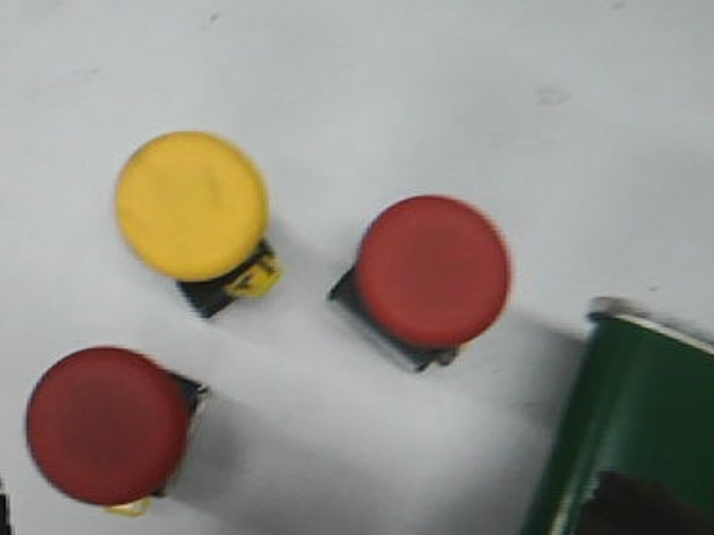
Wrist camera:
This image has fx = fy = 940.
### Do you think the yellow button seen at (191, 195) is too wide for the gripper fingers if they open to 0.6 inches? (yes/no)
Yes

### Judging by the image, which way, down or up, should the yellow button seen at (191, 195) go to reach the red button seen at (107, 425)?
Down

### Is the red button seen at (107, 425) too wide for fingers limited to a 2 inches opening? (yes/no)
No

